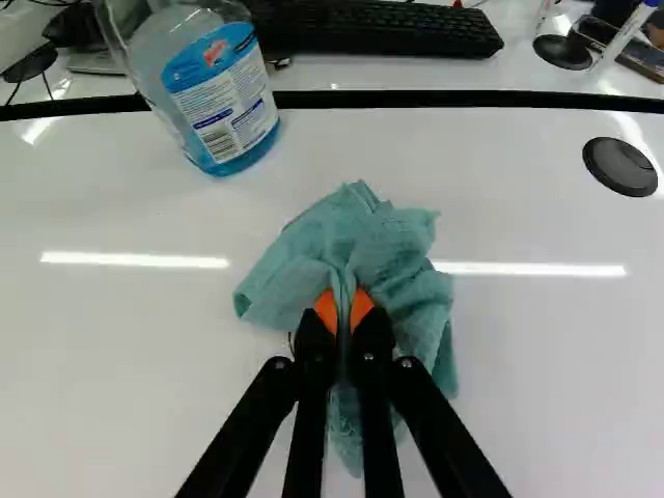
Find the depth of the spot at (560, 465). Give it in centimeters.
17.4
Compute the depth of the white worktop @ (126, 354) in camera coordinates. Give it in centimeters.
20.4
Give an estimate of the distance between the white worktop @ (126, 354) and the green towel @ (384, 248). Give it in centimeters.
23.0
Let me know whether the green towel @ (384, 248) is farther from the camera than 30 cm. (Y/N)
N
